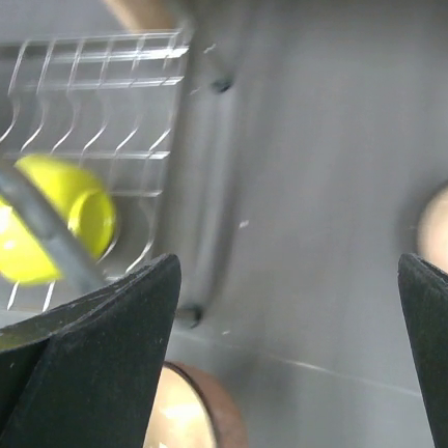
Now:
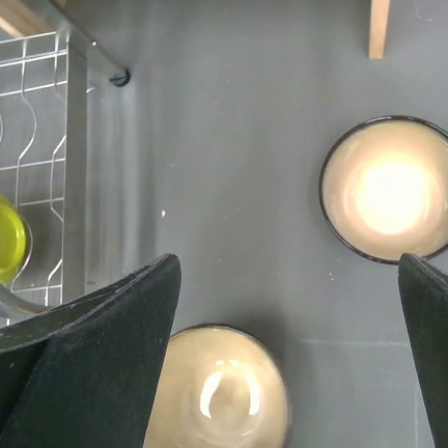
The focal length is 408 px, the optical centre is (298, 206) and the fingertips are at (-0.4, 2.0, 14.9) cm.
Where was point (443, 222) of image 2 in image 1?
out of view
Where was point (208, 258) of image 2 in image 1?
[281, 278]
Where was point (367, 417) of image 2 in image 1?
out of view
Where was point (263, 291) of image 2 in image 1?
[331, 322]
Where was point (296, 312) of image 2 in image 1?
[357, 349]
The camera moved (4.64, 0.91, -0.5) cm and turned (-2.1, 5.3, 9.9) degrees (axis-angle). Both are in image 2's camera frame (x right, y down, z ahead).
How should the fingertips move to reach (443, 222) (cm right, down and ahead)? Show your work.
In image 1: out of view, so can't triangulate
Depth ≈ 32.1 cm
Right of the camera = (x - centre x) · depth / focal length = (443 - 298) · 32.1 / 408 = 11.4 cm
Down from the camera = (y - centre y) · depth / focal length = (222 - 206) · 32.1 / 408 = 1.3 cm
Offset = (right, down, depth) - fingertips = (11.4, 1.3, 32.1) - (-0.4, 2.0, 14.9) = (11.8, -0.7, 17.2) cm
Between the fingers? no
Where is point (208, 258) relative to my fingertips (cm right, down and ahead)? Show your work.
In image 1: (281, 278)
Lens distortion: small
Corrected for the turn = (281, 278) rotated by (2.1, -5.3, -9.9) degrees = (255, 268)
Parallax in x = 255 - 208 = 47 px
Pixels from centre = 255 - 298 = -43 px
Depth = (focal length · move right - pixels from centre · move ahead) / parallax = (408 · 4.64 - (-43) · (-0.5)) / 47 = (1893.12 - 21.5) / 47 = 1871.62 / 47 = 39.8 cm
Right of the camera = (x - centre x) · depth / focal length = (208 - 298) · 39.8 / 408 = -8.8 cm
Down from the camera = (y - centre y) · depth / focal length = (258 - 206) · 39.8 / 408 = 5.1 cm
Offset = (right, down, depth) - fingertips = (-8.8, 5.1, 39.8) - (-0.4, 2.0, 14.9) = (-8.4, 3.1, 24.9) cm
Between the fingers? no
